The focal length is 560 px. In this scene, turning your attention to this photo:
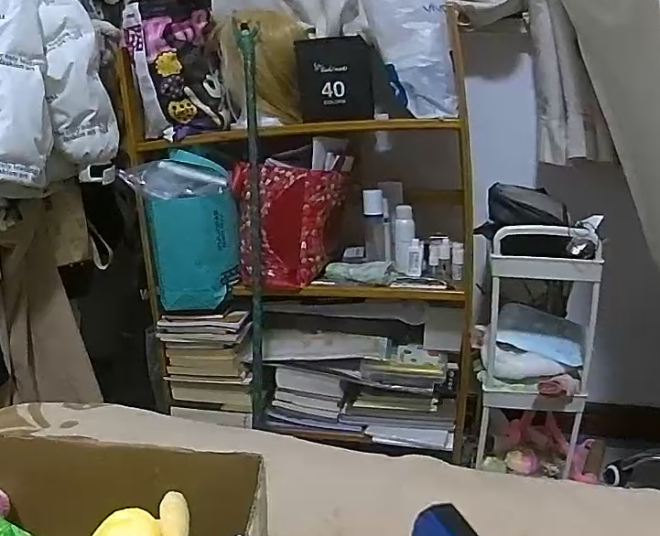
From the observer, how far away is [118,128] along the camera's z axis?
44.03 inches

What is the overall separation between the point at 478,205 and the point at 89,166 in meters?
0.79

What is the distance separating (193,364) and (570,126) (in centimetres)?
96.3

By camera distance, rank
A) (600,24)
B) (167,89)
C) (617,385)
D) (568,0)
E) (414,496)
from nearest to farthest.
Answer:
(414,496) < (600,24) < (568,0) < (167,89) < (617,385)

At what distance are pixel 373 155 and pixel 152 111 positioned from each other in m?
0.52

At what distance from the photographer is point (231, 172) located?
1.13 m

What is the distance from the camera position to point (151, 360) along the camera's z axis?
1244mm

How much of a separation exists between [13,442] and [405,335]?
0.96 meters

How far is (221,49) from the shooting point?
114.3 centimetres

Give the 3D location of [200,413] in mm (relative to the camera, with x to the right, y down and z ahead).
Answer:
(-291, 335, 1242)

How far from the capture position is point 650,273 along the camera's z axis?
47.56 inches

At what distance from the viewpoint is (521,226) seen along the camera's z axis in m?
0.88

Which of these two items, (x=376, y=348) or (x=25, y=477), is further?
(x=376, y=348)

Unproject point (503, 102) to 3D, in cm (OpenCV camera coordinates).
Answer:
(41.8, -38.5, 124.5)

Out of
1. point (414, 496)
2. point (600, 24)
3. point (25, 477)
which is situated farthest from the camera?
point (600, 24)

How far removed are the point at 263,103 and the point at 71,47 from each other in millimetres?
401

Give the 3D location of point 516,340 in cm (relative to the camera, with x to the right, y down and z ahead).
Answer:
(34.5, 12.0, 98.8)

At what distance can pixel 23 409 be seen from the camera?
2.122 ft

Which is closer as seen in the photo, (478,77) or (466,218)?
(466,218)

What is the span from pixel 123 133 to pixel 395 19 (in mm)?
609

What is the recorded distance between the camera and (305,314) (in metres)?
1.23

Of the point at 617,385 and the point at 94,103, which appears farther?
the point at 617,385

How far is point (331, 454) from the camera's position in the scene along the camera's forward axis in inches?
21.46
